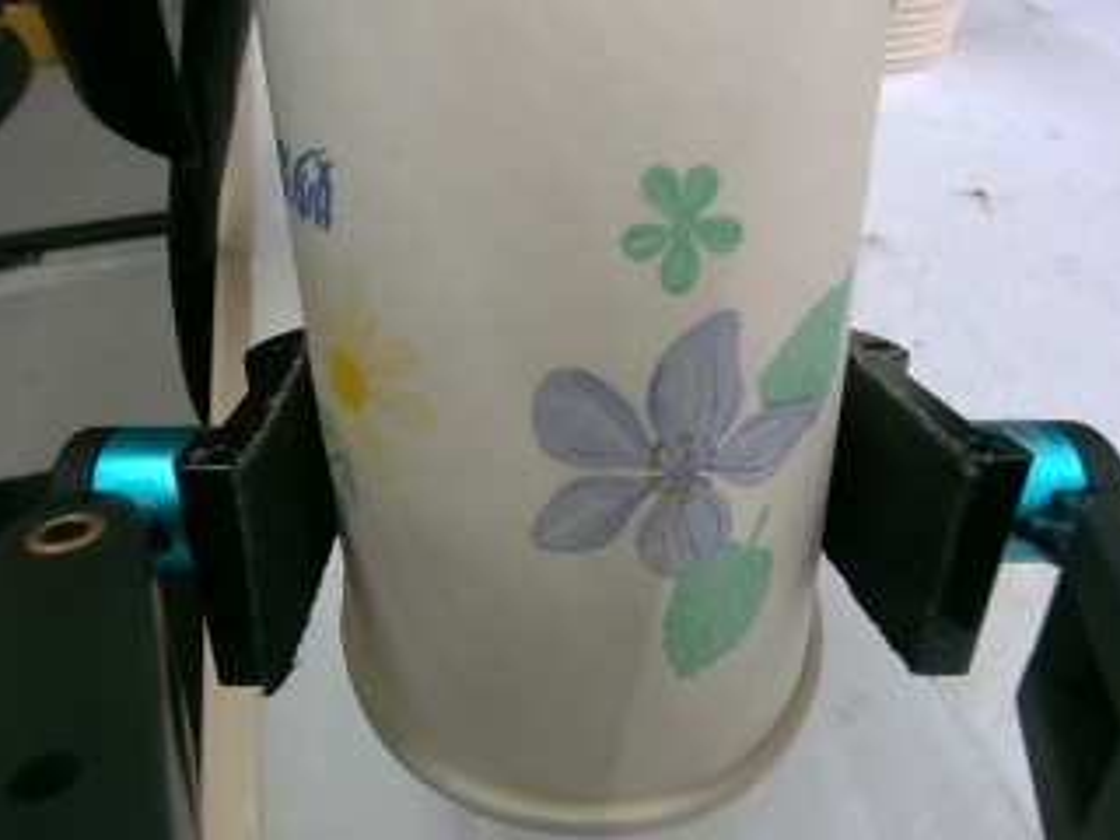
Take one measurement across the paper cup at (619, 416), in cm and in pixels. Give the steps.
Real size ≈ 5.5 cm
Endpoints: (323, 416), (834, 416)
Apparent size = 834 − 323 = 511 px
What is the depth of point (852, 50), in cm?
6.3
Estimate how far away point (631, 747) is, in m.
0.09
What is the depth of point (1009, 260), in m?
0.24
